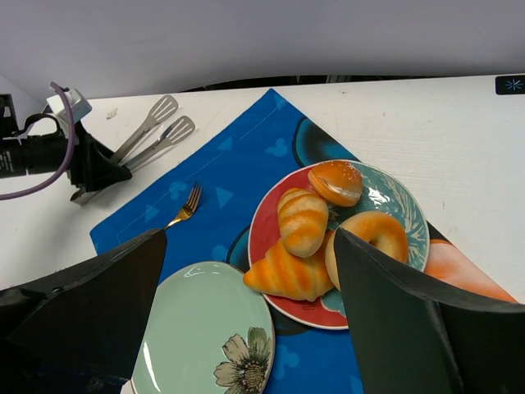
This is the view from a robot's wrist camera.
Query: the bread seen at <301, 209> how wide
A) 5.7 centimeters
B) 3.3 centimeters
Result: A) 5.7 centimeters
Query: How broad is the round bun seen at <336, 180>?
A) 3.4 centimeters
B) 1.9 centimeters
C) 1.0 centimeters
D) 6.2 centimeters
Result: D) 6.2 centimeters
